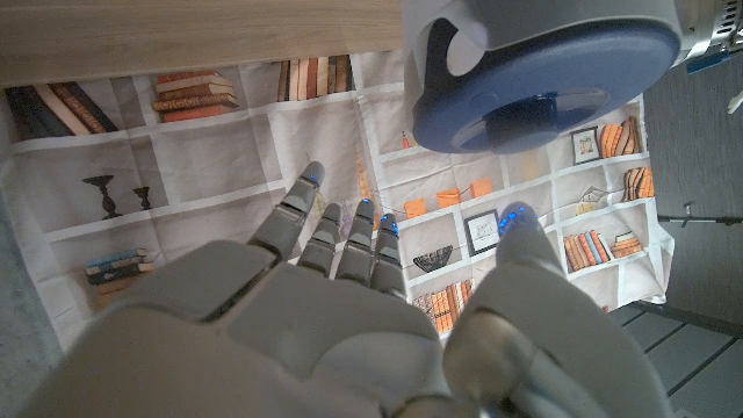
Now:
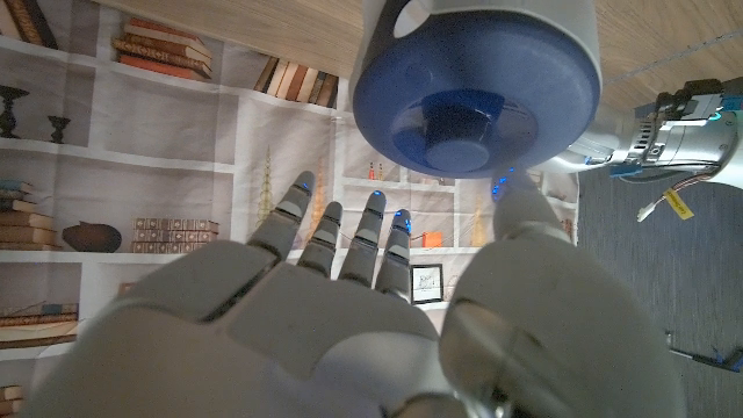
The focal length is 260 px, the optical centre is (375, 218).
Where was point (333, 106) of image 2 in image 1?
[352, 87]
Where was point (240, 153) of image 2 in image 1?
[285, 166]
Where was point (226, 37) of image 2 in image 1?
[239, 61]
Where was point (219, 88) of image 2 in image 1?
[249, 112]
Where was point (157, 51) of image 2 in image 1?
[188, 99]
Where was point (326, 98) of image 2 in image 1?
[343, 81]
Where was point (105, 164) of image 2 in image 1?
[186, 214]
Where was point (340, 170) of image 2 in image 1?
[375, 149]
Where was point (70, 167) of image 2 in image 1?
[164, 226]
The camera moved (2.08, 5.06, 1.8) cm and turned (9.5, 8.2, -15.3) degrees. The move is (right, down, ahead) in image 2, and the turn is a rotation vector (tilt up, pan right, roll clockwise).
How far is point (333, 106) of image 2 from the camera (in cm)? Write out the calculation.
Match in image 1: (352, 87)
Lens distortion: small, but non-square pixels can throw off triangulation
Depth by eye ≈ 62.7 cm
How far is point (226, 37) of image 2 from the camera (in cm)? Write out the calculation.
Match in image 1: (239, 61)
Lens distortion: small, but non-square pixels can throw off triangulation
Depth by eye ≈ 51.3 cm
